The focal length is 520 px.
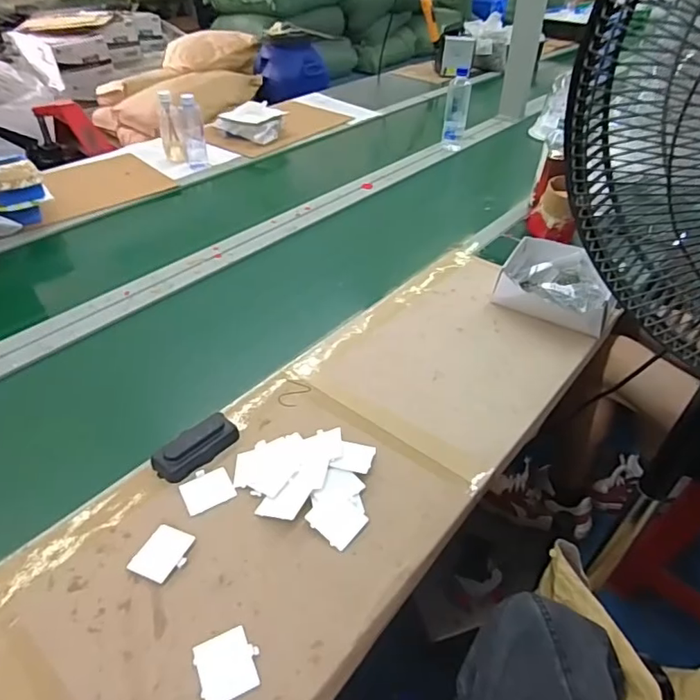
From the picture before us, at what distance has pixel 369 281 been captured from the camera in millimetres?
1005

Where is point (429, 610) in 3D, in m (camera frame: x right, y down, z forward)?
(0.169, 0.557, 1.120)

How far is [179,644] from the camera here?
494 millimetres

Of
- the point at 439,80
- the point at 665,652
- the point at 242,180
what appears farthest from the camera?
the point at 439,80

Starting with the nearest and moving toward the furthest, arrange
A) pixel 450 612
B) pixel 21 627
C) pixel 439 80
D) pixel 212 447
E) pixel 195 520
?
pixel 21 627, pixel 195 520, pixel 212 447, pixel 450 612, pixel 439 80

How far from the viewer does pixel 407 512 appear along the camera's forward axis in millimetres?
608

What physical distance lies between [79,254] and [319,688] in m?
1.114

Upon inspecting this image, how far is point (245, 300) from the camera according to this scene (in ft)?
2.995

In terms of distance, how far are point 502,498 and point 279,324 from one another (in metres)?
0.757

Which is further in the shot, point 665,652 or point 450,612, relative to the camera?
point 665,652

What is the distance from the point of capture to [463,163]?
5.227 feet

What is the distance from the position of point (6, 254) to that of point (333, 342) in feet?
2.450

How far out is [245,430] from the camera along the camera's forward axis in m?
0.702

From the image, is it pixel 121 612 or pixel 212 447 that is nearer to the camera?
pixel 121 612

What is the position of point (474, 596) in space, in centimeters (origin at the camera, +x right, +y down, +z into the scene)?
(27.1, 53.7, 114.3)

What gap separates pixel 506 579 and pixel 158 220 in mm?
1216

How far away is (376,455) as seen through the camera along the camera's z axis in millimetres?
663

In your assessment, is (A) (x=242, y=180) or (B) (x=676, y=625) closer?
(B) (x=676, y=625)

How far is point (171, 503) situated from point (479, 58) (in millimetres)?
2458

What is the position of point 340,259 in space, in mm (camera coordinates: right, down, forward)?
(-19, -180, 1039)

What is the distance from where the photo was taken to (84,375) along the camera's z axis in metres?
0.812

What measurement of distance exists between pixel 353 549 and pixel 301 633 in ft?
0.329

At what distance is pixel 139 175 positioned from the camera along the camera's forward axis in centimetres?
140.3
